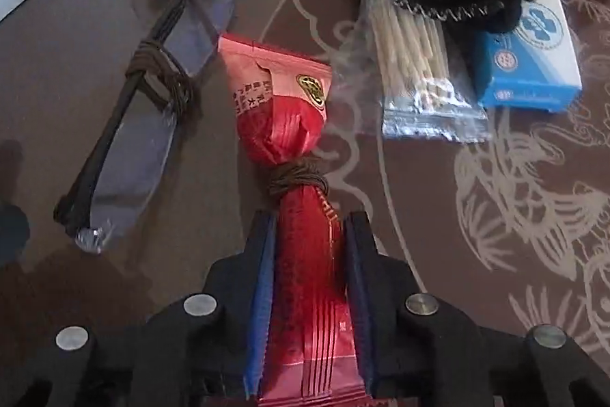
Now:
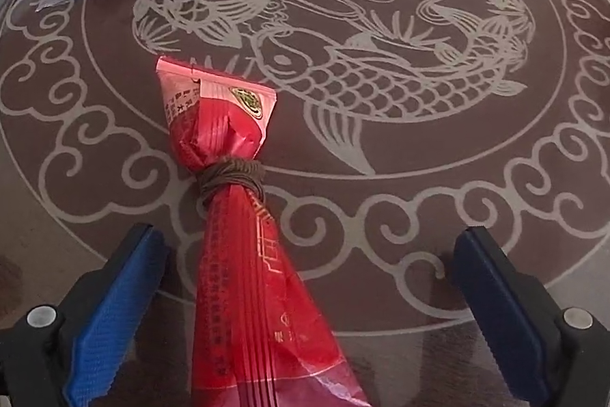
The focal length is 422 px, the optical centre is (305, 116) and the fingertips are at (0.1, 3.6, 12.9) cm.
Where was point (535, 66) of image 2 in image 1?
out of view
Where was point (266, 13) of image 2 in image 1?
[599, 229]
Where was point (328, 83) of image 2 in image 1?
out of view
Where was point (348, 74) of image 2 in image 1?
out of view
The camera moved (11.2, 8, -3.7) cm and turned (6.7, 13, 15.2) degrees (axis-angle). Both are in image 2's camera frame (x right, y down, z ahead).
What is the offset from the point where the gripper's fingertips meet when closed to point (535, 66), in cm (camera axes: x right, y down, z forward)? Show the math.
In image 1: out of view, so can't triangulate
Depth ≈ 17.3 cm
Right of the camera ≈ 10.6 cm
Down from the camera ≈ -2.3 cm
Offset = (right, down, depth) - fingertips = (10.6, -2.3, 17.3) - (0.1, 3.6, 12.9) = (10.5, -5.9, 4.4) cm
If I closed now, would that point be between the fingertips? no
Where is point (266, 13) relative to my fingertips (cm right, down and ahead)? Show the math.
In image 1: (599, 229)
Lens distortion: too large to triangulate
Depth ≈ 18.8 cm
Right of the camera = (x - centre x) * depth / focal length = (266 - 305) * 18.8 / 422 = -1.7 cm
Down from the camera = (y - centre y) * depth / focal length = (13 - 116) * 18.8 / 422 = -4.6 cm
Offset = (right, down, depth) - fingertips = (-1.7, -4.6, 18.8) - (0.1, 3.6, 12.9) = (-1.8, -8.2, 5.9) cm
If I closed now, would that point be between the fingertips? no
